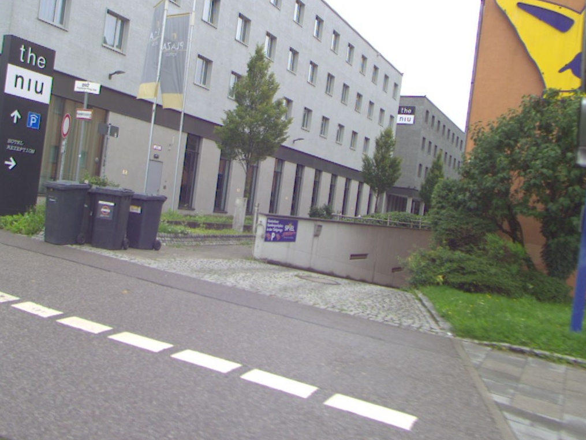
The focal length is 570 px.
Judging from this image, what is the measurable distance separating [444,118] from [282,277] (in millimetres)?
72348

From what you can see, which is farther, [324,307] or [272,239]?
[272,239]

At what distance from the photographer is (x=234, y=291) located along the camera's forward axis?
7.41 m

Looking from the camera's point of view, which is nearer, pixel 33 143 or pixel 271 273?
pixel 271 273

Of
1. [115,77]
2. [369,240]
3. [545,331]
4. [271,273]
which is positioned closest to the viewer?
[545,331]

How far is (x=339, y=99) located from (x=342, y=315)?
1550 inches

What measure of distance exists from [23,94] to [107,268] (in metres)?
5.12

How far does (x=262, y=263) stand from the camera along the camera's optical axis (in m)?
11.3

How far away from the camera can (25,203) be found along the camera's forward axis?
1137cm

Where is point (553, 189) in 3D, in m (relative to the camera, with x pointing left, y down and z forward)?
(-4.91, -0.56, 11.28)

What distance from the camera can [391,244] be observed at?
2103 centimetres

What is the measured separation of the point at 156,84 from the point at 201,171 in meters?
13.3

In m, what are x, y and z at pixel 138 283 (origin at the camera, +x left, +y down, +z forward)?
(2.00, 0.78, 7.21)

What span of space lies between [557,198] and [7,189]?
35.7 ft

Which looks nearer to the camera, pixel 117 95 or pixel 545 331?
pixel 545 331

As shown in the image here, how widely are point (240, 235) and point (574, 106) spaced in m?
8.98

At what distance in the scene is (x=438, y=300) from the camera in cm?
887

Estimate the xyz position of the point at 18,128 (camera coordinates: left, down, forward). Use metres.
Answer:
(5.56, -1.78, 11.04)

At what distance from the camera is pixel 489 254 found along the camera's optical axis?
11.4 m

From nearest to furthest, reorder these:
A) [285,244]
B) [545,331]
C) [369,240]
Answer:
[545,331], [285,244], [369,240]

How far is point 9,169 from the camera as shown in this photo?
10907 millimetres

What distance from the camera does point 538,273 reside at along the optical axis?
11.8m

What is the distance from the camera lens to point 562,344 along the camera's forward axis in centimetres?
640
